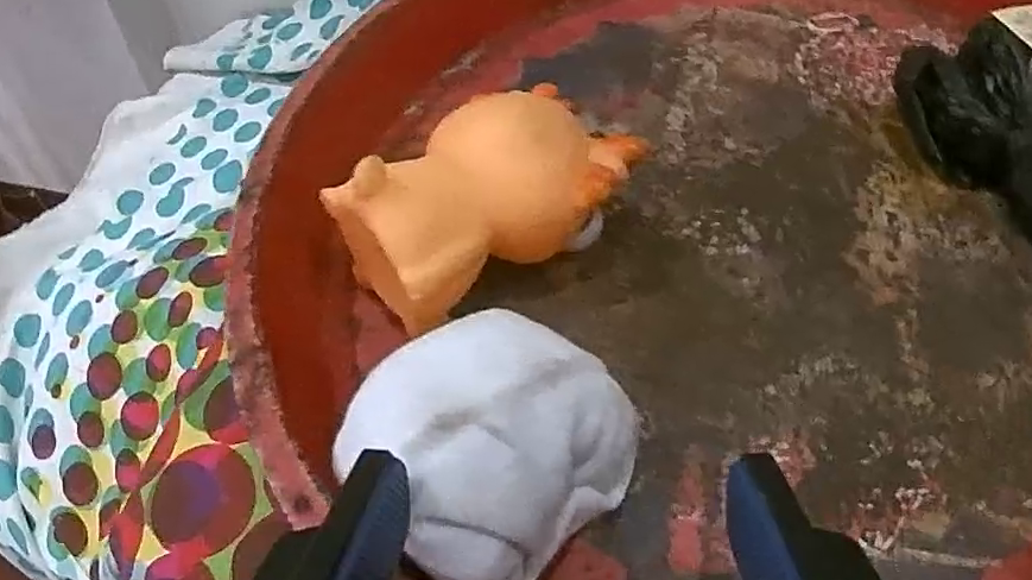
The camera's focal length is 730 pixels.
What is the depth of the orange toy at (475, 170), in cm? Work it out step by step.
Physical span ≈ 4.6 cm
Opposite edges: (444, 116), (529, 263)
Apparent span = √((529 - 444)² + (263 - 116)²) = 170 px
Depth = focal length · physical span / apparent span = 730 · 4.6 / 170 = 19.8 cm
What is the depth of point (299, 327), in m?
0.188
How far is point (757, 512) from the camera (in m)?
0.101
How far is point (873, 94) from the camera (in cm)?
25.1
